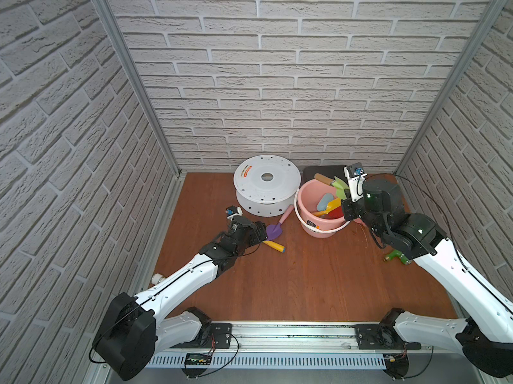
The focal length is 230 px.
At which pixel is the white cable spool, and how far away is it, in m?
(265, 186), 1.046 m
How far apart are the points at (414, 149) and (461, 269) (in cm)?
84.2
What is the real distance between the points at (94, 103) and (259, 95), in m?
0.551
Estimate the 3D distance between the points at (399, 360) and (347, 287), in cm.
25.2
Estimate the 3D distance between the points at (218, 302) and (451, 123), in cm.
110.2
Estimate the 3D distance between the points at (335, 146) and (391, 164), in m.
0.340
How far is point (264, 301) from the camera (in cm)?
83.1
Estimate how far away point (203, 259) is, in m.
0.568
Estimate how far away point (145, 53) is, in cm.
82.5
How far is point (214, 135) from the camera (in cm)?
109.5
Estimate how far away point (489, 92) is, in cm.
73.4
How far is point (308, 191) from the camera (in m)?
0.924
